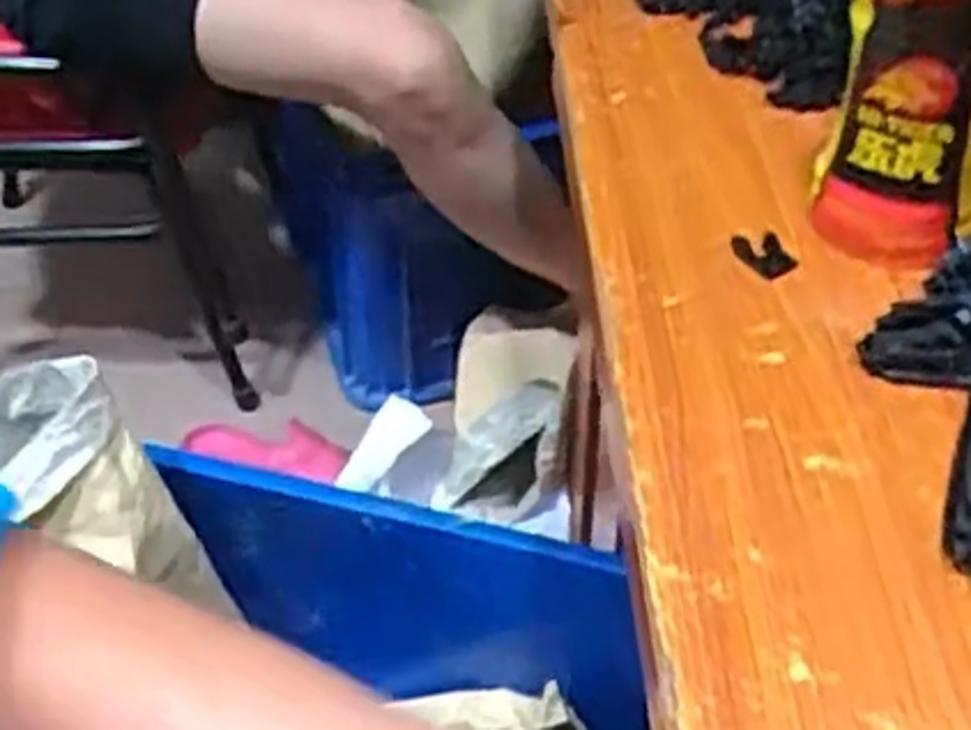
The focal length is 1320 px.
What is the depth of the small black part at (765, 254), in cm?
56.2
